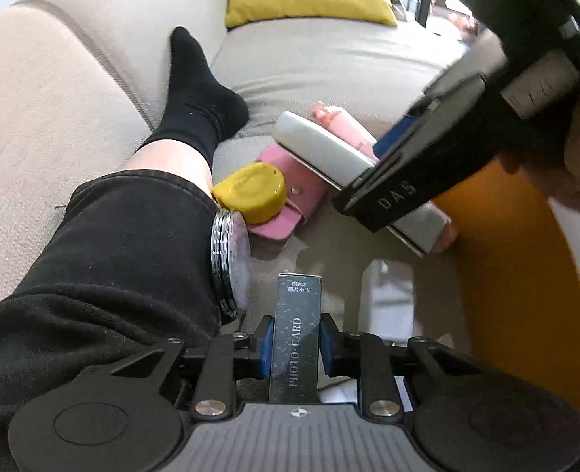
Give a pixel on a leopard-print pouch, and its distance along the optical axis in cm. I can't tell, because I don't see any leopard-print pouch.
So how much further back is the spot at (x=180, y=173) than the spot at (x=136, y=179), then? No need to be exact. 3 cm
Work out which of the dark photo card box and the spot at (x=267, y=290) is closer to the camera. The dark photo card box
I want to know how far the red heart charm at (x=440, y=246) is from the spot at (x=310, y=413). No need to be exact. I can't tell, because I don't see any red heart charm.
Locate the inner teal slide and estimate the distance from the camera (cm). I don't see the inner teal slide anywhere in the frame.
